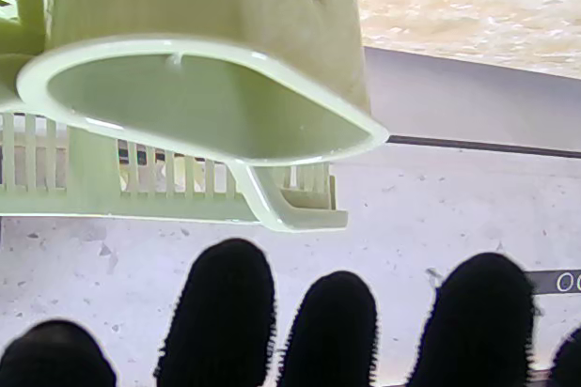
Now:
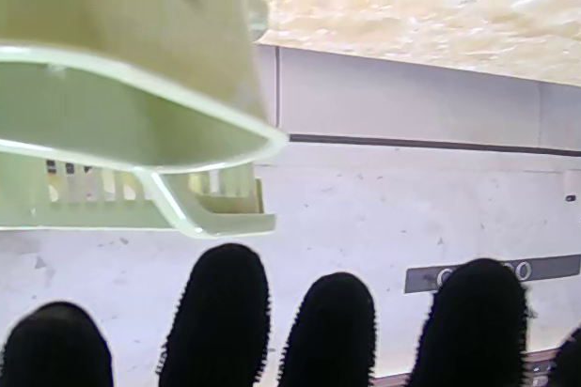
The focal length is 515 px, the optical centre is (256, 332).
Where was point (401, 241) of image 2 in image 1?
[459, 245]
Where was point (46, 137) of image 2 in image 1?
[162, 128]
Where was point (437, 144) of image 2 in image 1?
[503, 147]
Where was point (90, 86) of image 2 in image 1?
[201, 81]
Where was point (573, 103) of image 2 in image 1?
out of view
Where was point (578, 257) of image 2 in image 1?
out of view
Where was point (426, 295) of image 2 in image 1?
hidden
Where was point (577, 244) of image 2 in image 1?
out of view
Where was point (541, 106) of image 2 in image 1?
out of view
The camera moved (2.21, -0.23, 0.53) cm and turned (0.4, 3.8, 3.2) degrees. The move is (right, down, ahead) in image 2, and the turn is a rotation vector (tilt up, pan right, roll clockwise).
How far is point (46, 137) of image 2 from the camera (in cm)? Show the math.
Same point in image 1: (162, 128)
Lens distortion: small
Corrected for the turn = (162, 128) rotated by (-0.4, -3.8, -3.2) degrees = (115, 136)
Parallax in x = 115 - 46 = 69 px
Pixels from centre = 115 - 256 = -141 px
Depth = (focal length * move right - pixels from centre * move ahead) / parallax = (515 * 2.21 - (-141) * 0.53) / 69 = (1138.15 - (-74.73)) / 69 = 1212.88 / 69 = 17.6 cm
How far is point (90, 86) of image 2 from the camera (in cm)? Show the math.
Same point in image 1: (201, 81)
Lens distortion: small
Corrected for the turn = (201, 81) rotated by (-0.4, -3.8, -3.2) degrees = (152, 87)
Parallax in x = 152 - 90 = 62 px
Pixels from centre = 152 - 256 = -104 px
Depth = (focal length * move right - pixels from centre * move ahead) / parallax = (515 * 2.21 - (-104) * 0.53) / 62 = (1138.15 - (-55.12)) / 62 = 1193.27 / 62 = 19.2 cm
